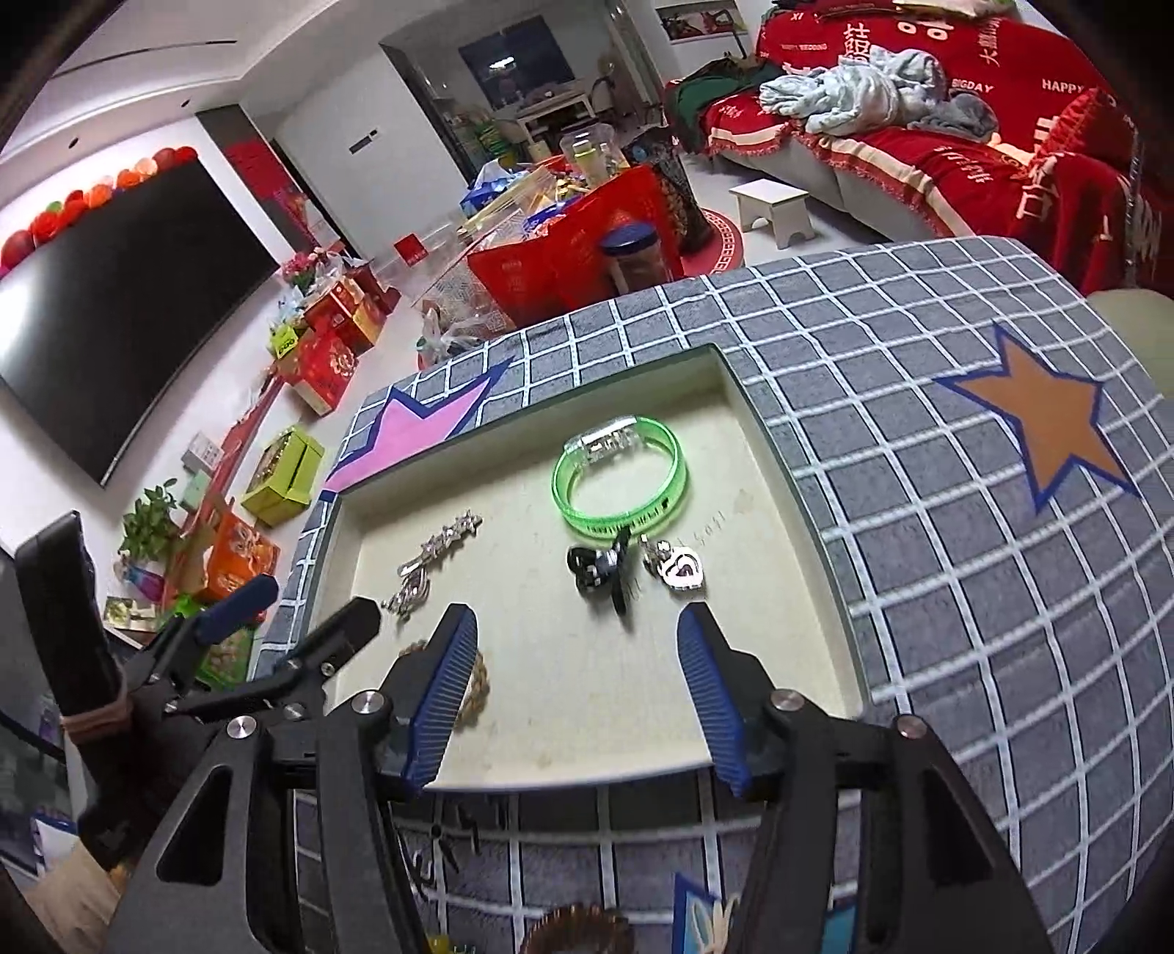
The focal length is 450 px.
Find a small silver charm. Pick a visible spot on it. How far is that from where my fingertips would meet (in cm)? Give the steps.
Where the fingertips would meet: at (578, 626), depth ≈ 12.9 cm
Small silver charm: at (679, 564), depth ≈ 20.9 cm
Ahead = object depth - fingertip depth = 20.9 - 12.9 = 8.0 cm
Right of the fingertips ≈ 4.8 cm
Down from the fingertips ≈ -0.7 cm
Total distance = sqrt(ahead^2 + right^2 + down^2) = sqrt(8.0^2 + 4.8^2 + (-0.7)^2) = 9.4 cm
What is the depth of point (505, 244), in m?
0.619
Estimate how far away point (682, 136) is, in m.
1.926
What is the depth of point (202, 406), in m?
1.629
